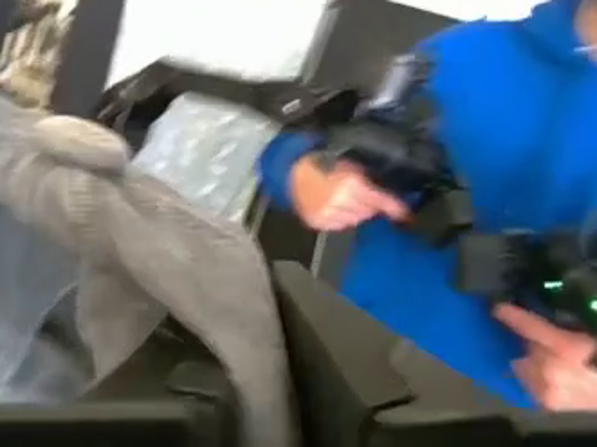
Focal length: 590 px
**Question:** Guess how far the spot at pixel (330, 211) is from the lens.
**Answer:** 0.698 metres

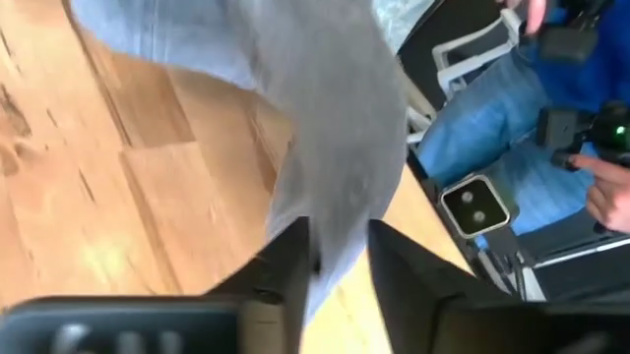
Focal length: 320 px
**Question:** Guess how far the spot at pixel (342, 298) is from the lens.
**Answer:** 0.205 metres

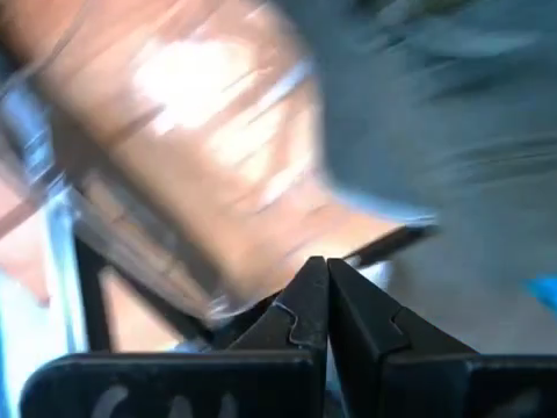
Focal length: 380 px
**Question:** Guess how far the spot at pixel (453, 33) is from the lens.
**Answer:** 0.253 metres

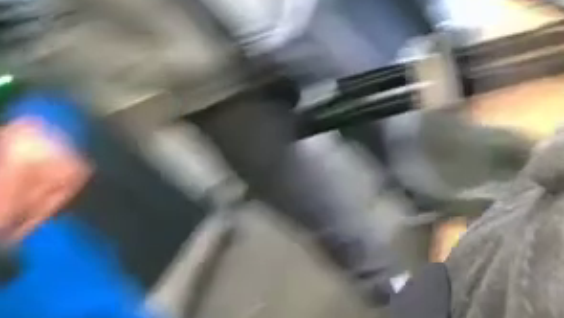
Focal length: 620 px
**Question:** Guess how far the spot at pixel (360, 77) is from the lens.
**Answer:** 0.959 metres

